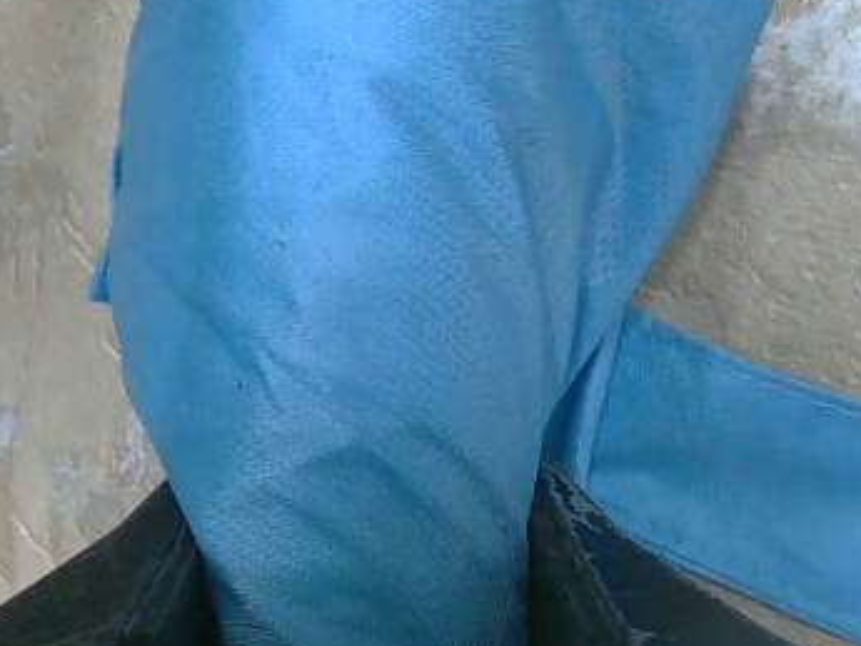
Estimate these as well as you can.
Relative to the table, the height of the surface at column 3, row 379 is 0 millimeters.
